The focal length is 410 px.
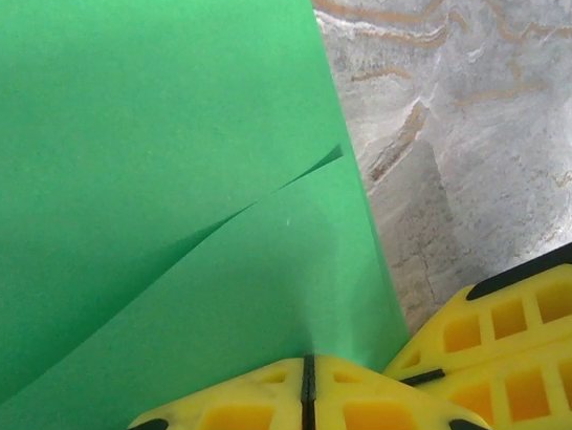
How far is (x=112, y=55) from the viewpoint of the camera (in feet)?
0.205

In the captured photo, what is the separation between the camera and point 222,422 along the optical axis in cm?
6.9

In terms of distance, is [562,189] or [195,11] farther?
[562,189]

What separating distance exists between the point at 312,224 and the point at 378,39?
0.143 ft

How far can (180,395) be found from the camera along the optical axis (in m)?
0.074

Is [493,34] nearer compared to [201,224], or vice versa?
[201,224]

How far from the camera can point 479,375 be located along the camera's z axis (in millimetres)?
86

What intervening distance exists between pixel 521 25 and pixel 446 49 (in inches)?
1.40

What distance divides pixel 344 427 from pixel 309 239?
3.8cm

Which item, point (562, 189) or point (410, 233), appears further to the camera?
point (562, 189)

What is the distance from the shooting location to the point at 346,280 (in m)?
0.094

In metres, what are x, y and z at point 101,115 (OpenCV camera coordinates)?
(-0.028, -0.015, 0.063)

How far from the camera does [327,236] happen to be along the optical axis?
0.089 metres

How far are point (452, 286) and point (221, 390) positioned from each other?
79mm

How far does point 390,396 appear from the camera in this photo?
0.221 feet

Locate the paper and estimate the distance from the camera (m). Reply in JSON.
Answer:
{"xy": [139, 159], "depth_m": 0.066}

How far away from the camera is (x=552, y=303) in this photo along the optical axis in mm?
93

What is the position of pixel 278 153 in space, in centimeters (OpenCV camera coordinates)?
(-0.1, -1.2, 8.0)
